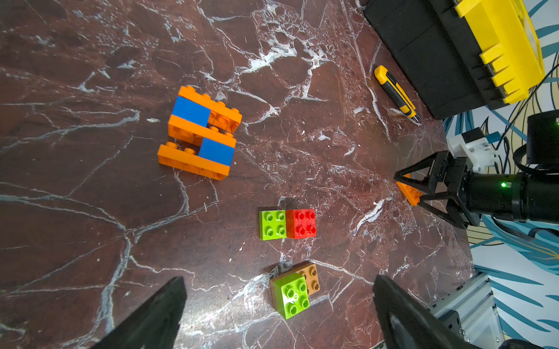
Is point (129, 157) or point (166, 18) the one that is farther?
point (166, 18)

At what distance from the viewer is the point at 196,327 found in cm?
18.9

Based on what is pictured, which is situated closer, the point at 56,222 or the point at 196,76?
the point at 56,222

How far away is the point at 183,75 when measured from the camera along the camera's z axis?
22.3cm

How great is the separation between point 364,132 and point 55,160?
408 millimetres

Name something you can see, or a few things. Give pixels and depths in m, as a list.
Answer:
- lime-green brick [272, 225]: 0.235 m
- loose orange brick [410, 193]: 0.390 m

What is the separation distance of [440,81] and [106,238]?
2.105 ft

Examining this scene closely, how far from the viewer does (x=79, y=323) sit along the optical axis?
6.00 inches

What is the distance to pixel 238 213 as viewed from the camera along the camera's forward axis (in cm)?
22.8

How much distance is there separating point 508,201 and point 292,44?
1.200ft

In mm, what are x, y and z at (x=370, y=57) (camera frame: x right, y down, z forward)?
(198, -236, 421)

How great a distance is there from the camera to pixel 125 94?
0.193m

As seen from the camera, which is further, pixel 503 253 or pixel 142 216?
pixel 503 253

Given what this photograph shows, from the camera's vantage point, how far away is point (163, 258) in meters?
0.186

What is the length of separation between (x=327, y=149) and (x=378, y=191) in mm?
134

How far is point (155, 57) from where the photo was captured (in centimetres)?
21.2

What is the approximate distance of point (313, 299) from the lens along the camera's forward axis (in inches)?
10.13

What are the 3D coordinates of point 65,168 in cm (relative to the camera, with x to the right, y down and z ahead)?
(-17.8, -0.4, 16.3)
